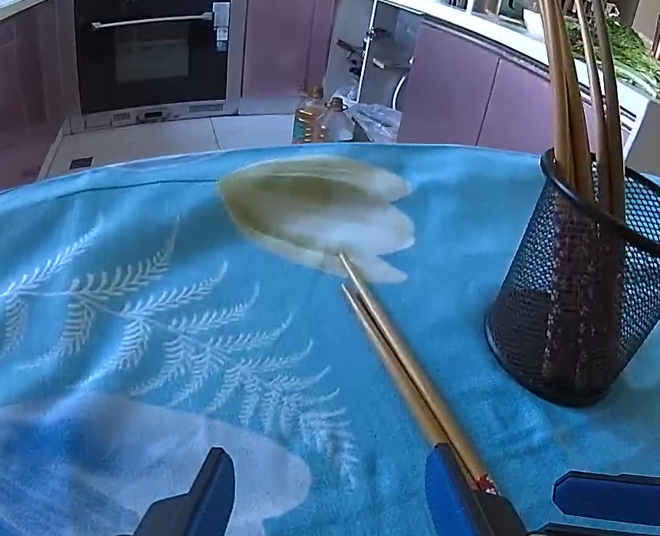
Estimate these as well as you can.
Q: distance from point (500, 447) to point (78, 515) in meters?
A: roughly 0.170 m
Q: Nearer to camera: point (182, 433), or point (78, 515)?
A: point (78, 515)
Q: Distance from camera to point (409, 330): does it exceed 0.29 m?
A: no
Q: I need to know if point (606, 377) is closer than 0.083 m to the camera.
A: no
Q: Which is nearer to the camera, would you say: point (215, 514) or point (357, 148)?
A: point (215, 514)
